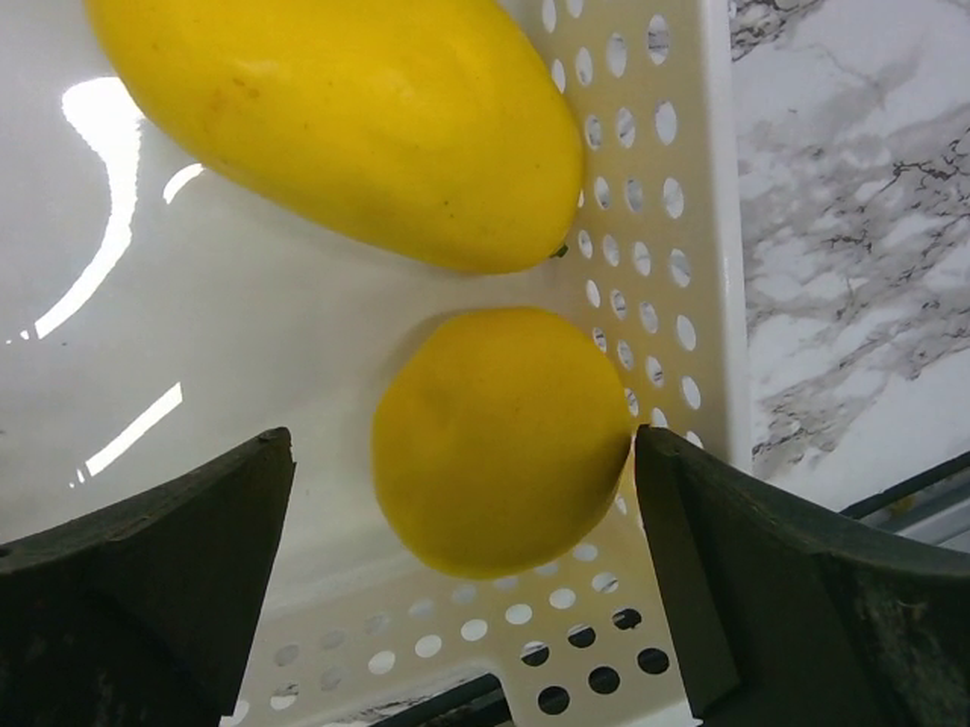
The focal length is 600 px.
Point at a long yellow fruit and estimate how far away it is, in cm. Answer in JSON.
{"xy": [335, 123], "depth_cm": 11.7}
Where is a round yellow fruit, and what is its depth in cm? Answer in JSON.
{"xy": [493, 439], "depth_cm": 14.1}
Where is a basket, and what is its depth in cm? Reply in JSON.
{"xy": [667, 199], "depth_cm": 12.6}
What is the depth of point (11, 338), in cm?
16.0
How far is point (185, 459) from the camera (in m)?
0.18
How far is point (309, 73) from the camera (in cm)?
11.3
